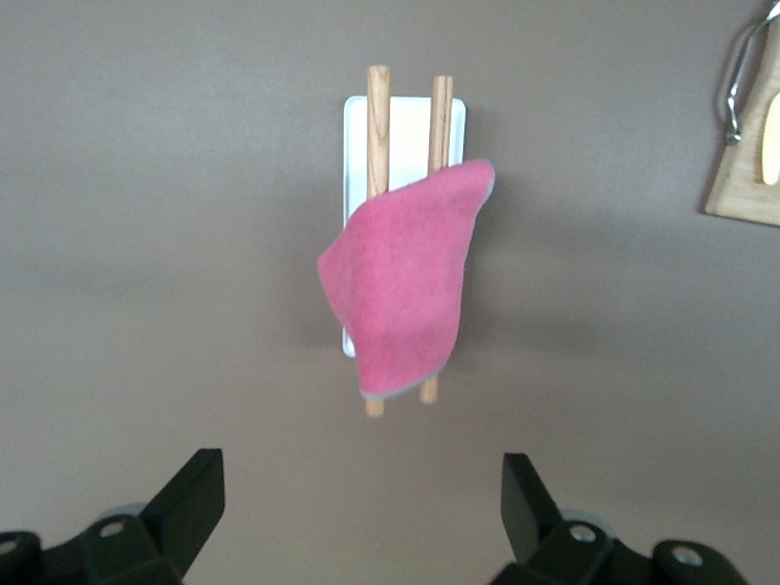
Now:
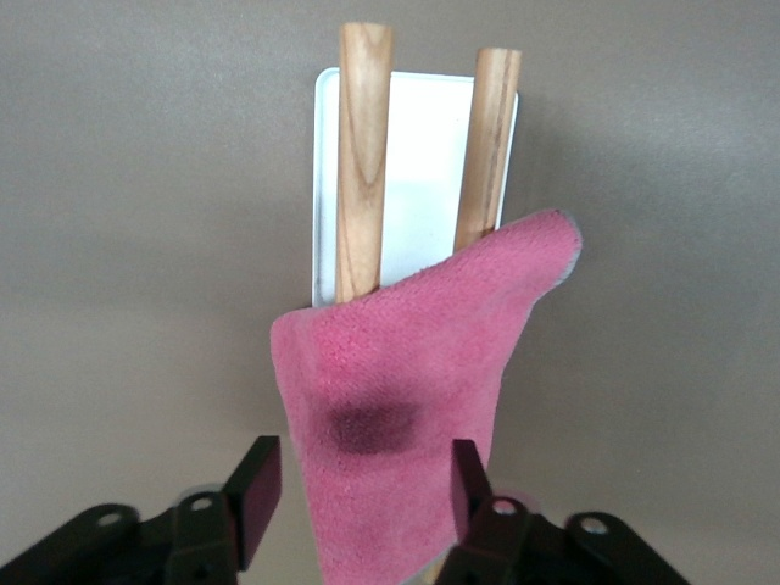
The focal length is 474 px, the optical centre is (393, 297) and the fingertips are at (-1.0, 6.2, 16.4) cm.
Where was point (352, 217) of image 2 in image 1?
[375, 153]
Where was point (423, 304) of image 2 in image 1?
[410, 197]
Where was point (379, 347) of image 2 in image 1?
[390, 219]
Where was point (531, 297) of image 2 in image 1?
[473, 210]
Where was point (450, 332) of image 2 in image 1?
[426, 217]
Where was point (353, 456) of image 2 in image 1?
[378, 283]
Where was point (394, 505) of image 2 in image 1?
[401, 324]
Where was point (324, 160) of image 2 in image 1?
[350, 152]
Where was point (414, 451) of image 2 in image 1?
[411, 289]
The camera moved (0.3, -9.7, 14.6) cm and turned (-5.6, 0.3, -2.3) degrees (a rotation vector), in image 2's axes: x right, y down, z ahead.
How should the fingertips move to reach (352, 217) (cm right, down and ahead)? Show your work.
Match in image 1: (375, 153)
Lens distortion: small
With the camera's turn undone = (375, 153) rotated by (5.6, -0.3, 2.3) degrees = (379, 100)
Shift in y = 100 − 217 = -117 px
Pixels from centre = 100 − 297 = -197 px
Depth = (focal length × move down − pixels from centre × move ahead) ÷ shift = (474 × (-9.7) − (-197) × 14.6) ÷ (-117) = (-4597.8 − (-2876.2)) ÷ (-117) = -1721.6 ÷ (-117) = 14.7 cm
Right of the camera = (x − centre x) × depth ÷ focal length = (352 − 393) × 14.7 ÷ 474 = -1.3 cm
Down from the camera = (y − centre y) × depth ÷ focal length = (217 − 297) × 14.7 ÷ 474 = -2.5 cm
Offset = (right, down, depth) − fingertips = (-1.3, -2.5, 14.7) − (-1.0, 6.2, 16.4) = (-0.3, -8.7, -1.7) cm
Between the fingers? no
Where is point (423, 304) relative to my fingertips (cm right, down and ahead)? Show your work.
Match in image 1: (410, 197)
Lens distortion: small
With the camera's turn undone = (410, 197) rotated by (5.6, -0.3, 2.3) degrees = (413, 148)
Shift in y = 148 − 304 = -156 px
Pixels from centre = 148 − 297 = -149 px
Depth = (focal length × move down − pixels from centre × move ahead) ÷ shift = (474 × (-9.7) − (-149) × 14.6) ÷ (-156) = (-4597.8 − (-2175.4)) ÷ (-156) = -2422.4 ÷ (-156) = 15.5 cm
Right of the camera = (x − centre x) × depth ÷ focal length = (423 − 393) × 15.5 ÷ 474 = 1.0 cm
Down from the camera = (y − centre y) × depth ÷ focal length = (304 − 297) × 15.5 ÷ 474 = 0.2 cm
Offset = (right, down, depth) − fingertips = (1.0, 0.2, 15.5) − (-1.0, 6.2, 16.4) = (2.0, -6.0, -0.9) cm
Between the fingers? no
